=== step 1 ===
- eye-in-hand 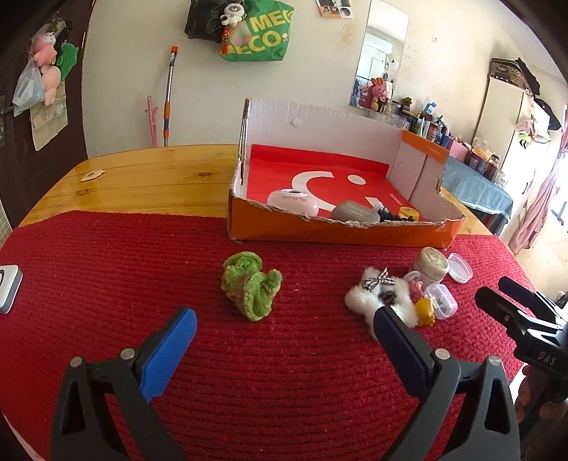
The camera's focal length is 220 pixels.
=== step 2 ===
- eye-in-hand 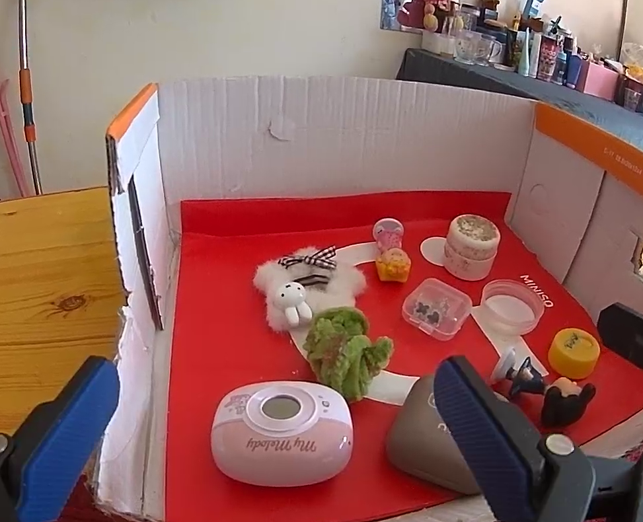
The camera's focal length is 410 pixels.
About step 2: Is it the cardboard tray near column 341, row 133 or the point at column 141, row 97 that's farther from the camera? the cardboard tray near column 341, row 133
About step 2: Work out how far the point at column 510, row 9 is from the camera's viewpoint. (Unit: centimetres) about 114.5 cm
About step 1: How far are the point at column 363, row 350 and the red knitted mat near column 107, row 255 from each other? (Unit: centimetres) about 22.8 cm
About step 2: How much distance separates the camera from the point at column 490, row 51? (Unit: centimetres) about 109.2 cm
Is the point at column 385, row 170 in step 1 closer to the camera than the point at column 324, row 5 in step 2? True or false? true
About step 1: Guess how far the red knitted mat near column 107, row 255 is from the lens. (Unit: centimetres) about 15.2 cm
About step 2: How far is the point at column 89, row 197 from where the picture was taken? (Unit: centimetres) about 31.6 cm
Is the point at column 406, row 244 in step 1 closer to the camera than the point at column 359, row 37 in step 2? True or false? true
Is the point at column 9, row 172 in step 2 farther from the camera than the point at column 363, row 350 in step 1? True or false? true
